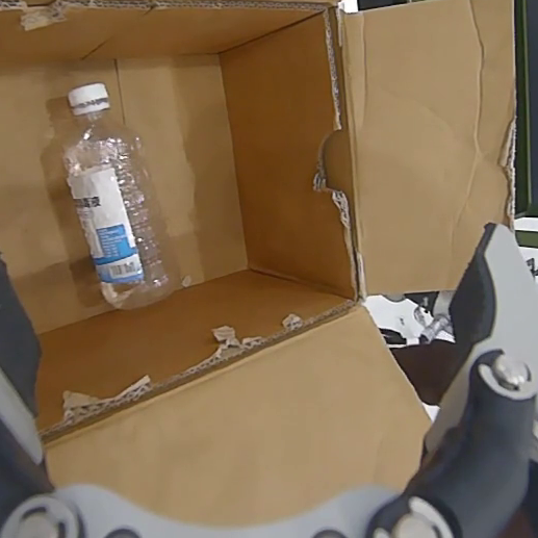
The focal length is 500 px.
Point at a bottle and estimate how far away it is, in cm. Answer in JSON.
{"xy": [106, 165], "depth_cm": 38.0}
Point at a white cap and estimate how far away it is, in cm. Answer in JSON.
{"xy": [93, 97], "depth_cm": 38.6}
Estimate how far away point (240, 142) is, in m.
0.494
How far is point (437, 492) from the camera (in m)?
0.063
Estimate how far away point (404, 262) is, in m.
0.401
